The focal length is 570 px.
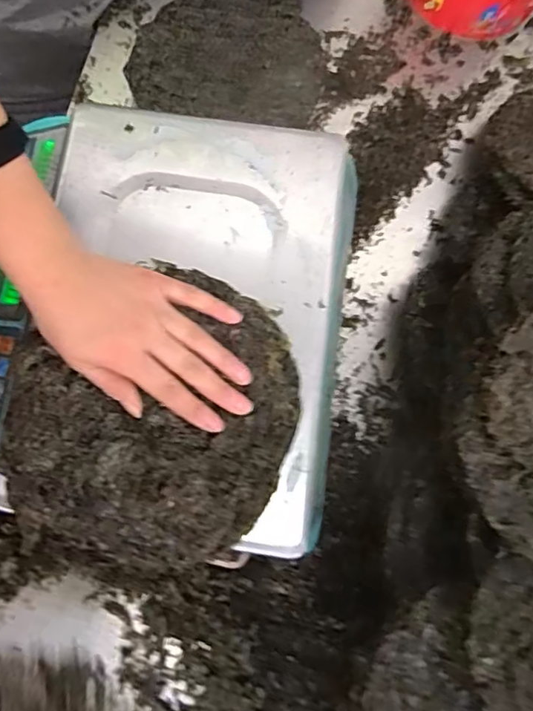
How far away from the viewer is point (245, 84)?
577 mm

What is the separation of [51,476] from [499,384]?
1.063 feet

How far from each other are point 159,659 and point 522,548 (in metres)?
0.352

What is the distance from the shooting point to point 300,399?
1.402 ft

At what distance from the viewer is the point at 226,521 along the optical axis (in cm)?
39.3

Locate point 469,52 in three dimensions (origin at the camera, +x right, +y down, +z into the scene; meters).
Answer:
(0.232, -0.369, 0.655)

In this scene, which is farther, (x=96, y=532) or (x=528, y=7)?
(x=528, y=7)

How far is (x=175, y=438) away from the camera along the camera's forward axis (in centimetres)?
40.8

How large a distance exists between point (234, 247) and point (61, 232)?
0.451ft

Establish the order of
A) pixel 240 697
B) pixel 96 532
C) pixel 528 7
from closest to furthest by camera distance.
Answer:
pixel 96 532 < pixel 240 697 < pixel 528 7

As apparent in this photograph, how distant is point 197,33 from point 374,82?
0.216 m

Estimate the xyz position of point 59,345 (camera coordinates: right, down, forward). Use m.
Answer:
(-0.147, -0.012, 0.378)

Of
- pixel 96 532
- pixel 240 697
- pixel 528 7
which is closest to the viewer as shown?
pixel 96 532

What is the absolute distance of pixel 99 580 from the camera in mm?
577

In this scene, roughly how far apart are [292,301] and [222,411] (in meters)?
0.100

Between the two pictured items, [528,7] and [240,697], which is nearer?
[240,697]

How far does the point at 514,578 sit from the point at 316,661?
23.0cm

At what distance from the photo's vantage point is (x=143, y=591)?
0.576 m

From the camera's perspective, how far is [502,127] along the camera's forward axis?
602 millimetres

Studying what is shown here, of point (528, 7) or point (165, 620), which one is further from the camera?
point (528, 7)

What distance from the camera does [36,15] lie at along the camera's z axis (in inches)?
22.23

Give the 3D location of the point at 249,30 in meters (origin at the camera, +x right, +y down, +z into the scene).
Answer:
(-0.025, -0.365, 0.576)

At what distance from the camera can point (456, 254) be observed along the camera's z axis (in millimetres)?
590
